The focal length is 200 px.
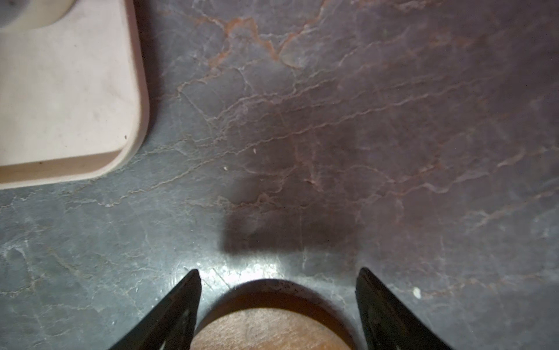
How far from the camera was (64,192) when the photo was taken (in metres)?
0.12

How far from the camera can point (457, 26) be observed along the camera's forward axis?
0.09 m

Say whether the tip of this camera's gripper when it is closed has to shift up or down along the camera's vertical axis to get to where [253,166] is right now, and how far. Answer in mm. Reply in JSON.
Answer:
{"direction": "up", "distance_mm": 52}

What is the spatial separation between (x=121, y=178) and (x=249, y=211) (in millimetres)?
75

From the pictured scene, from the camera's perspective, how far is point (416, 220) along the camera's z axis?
0.10 meters

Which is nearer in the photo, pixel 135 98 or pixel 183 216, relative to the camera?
pixel 135 98

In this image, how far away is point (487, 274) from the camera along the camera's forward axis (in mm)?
103

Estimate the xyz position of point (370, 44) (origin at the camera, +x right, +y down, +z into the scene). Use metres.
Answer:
(0.046, -0.057, 0.094)

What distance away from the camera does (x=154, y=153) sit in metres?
0.11

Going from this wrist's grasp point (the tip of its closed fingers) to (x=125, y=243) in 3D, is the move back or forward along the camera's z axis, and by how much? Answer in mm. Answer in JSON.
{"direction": "forward", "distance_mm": 21}

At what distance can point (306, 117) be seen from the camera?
10.0cm

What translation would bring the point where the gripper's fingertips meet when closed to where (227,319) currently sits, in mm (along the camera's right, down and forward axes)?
(-25, 25, 11)

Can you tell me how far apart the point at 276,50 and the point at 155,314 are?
114mm

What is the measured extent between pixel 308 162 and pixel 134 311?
13.5cm

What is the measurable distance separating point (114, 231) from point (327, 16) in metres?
0.16

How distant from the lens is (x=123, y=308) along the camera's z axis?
120 millimetres

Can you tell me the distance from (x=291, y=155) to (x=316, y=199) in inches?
1.00

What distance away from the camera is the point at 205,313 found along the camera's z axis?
0.383 feet

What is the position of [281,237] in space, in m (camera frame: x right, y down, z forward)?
(0.003, 0.035, 0.108)

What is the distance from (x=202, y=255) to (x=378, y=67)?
13.1 centimetres

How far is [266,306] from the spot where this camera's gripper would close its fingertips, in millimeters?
20

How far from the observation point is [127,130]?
0.10 m

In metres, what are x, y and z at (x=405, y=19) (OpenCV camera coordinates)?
(0.061, -0.066, 0.092)
